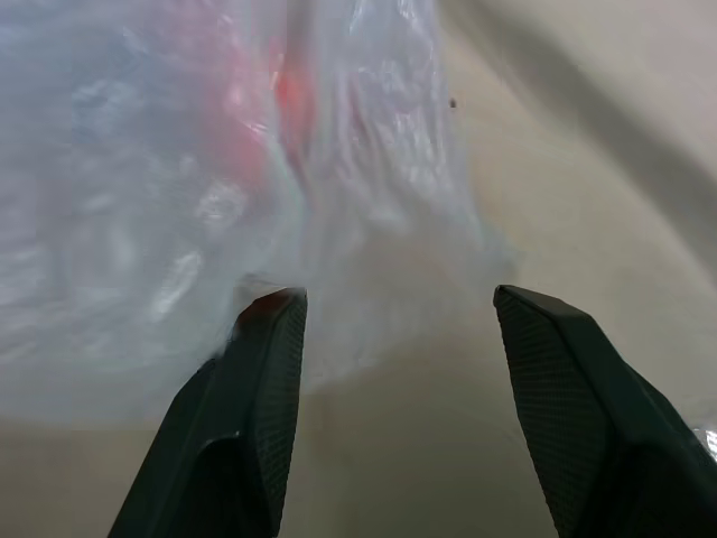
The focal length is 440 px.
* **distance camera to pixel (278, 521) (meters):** 0.068
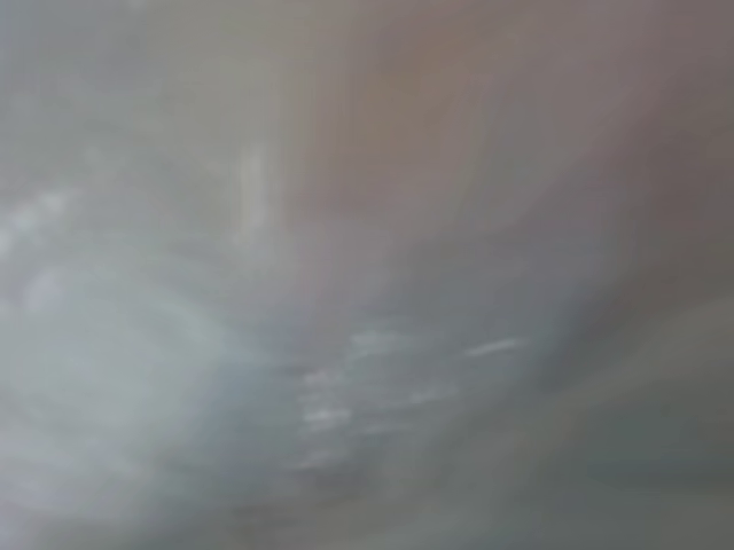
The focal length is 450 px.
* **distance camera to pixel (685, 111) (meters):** 0.114
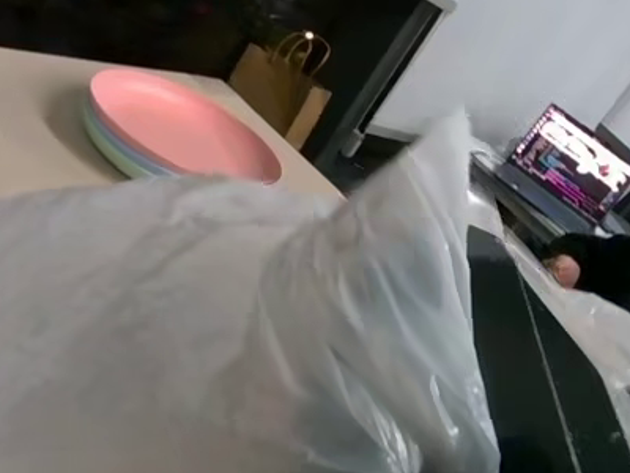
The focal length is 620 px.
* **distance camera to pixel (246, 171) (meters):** 0.623
